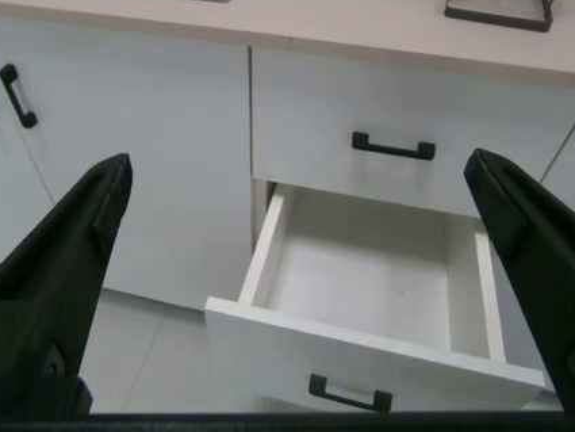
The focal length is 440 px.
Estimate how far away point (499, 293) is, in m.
0.710
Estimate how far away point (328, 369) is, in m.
0.541
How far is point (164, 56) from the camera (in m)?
0.548
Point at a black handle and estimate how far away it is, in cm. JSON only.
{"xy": [318, 383], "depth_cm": 55.7}
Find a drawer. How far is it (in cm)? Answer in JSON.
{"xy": [324, 98], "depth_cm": 53.7}
